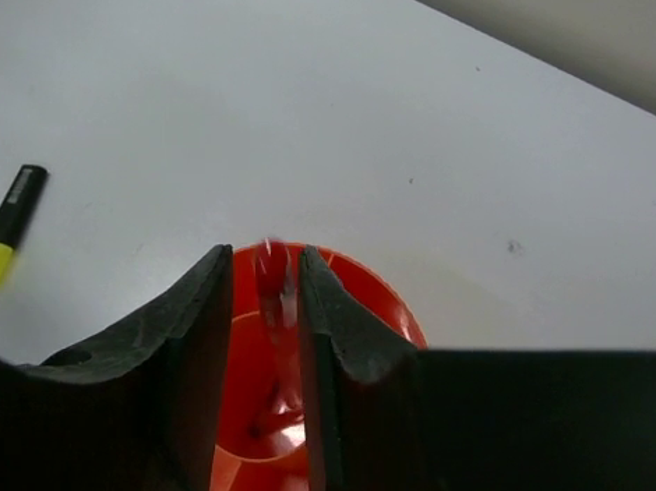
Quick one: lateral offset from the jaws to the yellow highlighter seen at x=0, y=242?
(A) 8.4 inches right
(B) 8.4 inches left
(B)

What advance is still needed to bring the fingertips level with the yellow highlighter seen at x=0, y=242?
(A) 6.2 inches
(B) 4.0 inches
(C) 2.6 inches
(A)

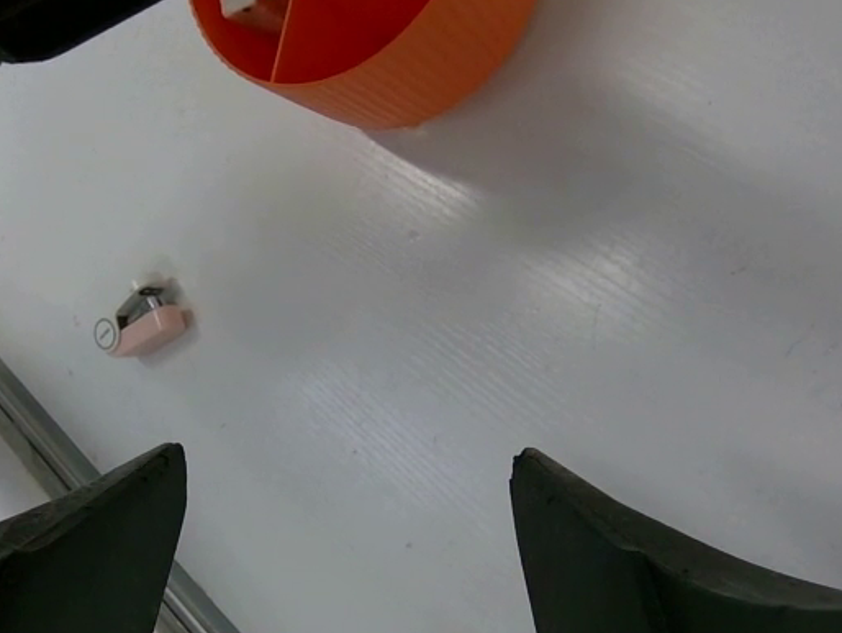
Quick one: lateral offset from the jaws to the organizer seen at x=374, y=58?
0.2 inches right

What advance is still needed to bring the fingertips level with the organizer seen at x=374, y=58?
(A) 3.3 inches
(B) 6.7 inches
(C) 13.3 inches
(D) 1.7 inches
(B)

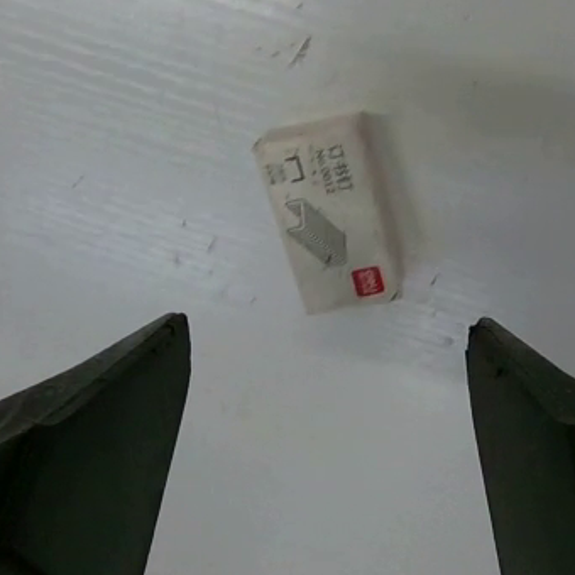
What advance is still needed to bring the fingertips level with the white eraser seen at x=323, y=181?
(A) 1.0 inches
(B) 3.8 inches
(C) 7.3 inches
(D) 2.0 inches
(D)

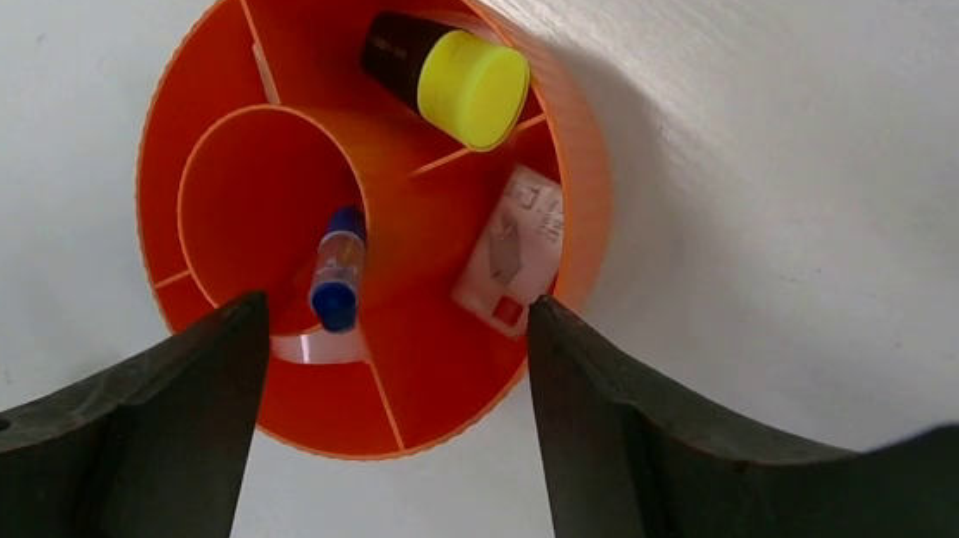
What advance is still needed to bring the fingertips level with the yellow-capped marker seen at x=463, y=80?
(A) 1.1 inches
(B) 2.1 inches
(B)

